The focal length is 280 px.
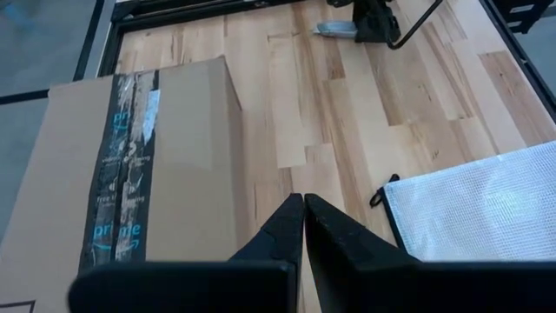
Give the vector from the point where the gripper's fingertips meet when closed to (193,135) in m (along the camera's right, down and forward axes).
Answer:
(-0.117, -0.049, 0.237)

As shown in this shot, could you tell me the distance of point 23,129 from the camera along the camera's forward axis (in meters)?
1.688

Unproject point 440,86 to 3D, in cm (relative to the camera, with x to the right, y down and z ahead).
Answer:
(26.0, -11.8, 45.5)

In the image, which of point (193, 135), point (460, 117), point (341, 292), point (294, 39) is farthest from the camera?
point (294, 39)

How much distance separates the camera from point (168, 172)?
329 mm

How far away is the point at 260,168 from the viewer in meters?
0.435

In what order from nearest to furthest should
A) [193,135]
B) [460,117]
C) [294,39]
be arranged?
[193,135], [460,117], [294,39]

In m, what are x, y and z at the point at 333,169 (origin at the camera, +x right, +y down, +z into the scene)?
(0.079, 0.015, 0.419)

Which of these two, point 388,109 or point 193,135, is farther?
point 388,109

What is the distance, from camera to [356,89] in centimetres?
47.5

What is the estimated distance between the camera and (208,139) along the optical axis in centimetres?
34.2

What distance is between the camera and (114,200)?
1.059 ft

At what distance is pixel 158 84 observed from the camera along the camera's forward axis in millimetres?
389

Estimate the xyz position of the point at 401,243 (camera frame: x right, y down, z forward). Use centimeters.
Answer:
(15.5, 10.8, 35.8)

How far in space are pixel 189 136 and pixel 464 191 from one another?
0.362 m

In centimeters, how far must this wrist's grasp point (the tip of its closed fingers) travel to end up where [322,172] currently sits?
31.3

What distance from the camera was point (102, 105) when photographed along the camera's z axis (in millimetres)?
386

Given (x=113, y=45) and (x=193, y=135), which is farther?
(x=113, y=45)

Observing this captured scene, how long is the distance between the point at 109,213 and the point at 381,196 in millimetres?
342

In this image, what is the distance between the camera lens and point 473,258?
340 mm

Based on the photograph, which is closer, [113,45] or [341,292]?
[341,292]

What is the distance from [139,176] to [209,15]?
0.429m

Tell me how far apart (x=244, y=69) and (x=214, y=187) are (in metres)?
0.293

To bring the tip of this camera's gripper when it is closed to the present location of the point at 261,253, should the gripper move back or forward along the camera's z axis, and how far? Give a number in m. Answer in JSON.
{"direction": "back", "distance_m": 0.048}

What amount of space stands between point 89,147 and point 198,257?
21.3 centimetres

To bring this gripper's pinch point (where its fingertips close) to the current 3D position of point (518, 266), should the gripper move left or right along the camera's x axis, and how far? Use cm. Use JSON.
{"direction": "right", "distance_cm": 2.0}

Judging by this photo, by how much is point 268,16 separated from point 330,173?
37.2 centimetres
